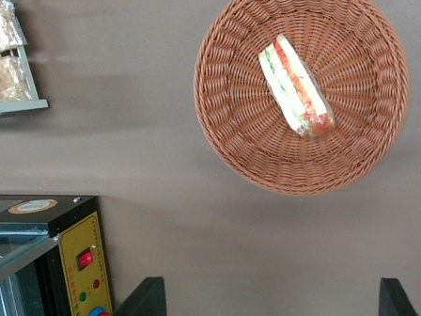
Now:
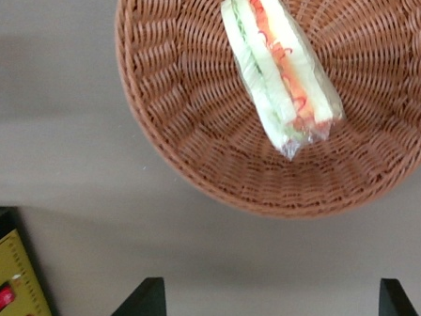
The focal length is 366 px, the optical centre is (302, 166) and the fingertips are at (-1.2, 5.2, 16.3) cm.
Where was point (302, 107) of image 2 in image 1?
[308, 106]
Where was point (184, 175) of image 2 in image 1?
[228, 163]
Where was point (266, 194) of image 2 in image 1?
[282, 178]
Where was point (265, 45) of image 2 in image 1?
[286, 75]
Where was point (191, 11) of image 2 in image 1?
[238, 59]
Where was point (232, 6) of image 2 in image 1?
[266, 55]
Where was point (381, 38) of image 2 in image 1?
[357, 76]
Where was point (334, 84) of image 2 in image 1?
[328, 103]
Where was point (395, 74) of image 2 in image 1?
[367, 99]
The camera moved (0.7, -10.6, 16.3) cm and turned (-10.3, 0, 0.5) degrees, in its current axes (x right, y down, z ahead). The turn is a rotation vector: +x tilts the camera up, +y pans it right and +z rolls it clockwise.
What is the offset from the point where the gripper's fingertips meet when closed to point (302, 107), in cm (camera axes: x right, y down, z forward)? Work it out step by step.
In image 1: (308, 106)
Lens distortion: small
Without the rotation = (308, 106) rotated by (10.3, 0, -0.5) degrees = (307, 36)
Disparity in y = 36 - 107 = -71 px
Pixels from centre = 36 - 166 = -130 px
Depth = (focal length * move down - pixels from centre * move ahead) / disparity = (366 * (-10.6) - (-130) * 16.3) / (-71) = (-3879.6 - (-2119)) / (-71) = -1760.6 / (-71) = 24.8 cm
Right of the camera = (x - centre x) * depth / focal length = (302 - 302) * 24.8 / 366 = 0.0 cm
Down from the camera = (y - centre y) * depth / focal length = (107 - 166) * 24.8 / 366 = -4.0 cm
From the fingertips = (right, down, depth) - fingertips = (0.0, -4.0, 24.8) - (-1.2, 5.2, 16.3) = (1.2, -9.2, 8.5) cm
If I closed now, would that point be between the fingertips? no
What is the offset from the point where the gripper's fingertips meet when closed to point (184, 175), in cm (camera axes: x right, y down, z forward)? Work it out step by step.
In image 1: (228, 163)
Lens distortion: small
Without the rotation = (228, 163) rotated by (10.3, 0, -0.5) degrees = (226, 97)
Disparity in y = 97 - 175 = -78 px
Pixels from centre = 97 - 166 = -69 px
Depth = (focal length * move down - pixels from centre * move ahead) / disparity = (366 * (-10.6) - (-69) * 16.3) / (-78) = (-3879.6 - (-1124.7)) / (-78) = -2754.9 / (-78) = 35.3 cm
Right of the camera = (x - centre x) * depth / focal length = (184 - 302) * 35.3 / 366 = -11.4 cm
Down from the camera = (y - centre y) * depth / focal length = (175 - 166) * 35.3 / 366 = 0.9 cm
From the fingertips = (right, down, depth) - fingertips = (-11.4, 0.9, 35.3) - (-1.2, 5.2, 16.3) = (-10.2, -4.3, 19.0) cm
If I closed now, would that point be between the fingertips? no
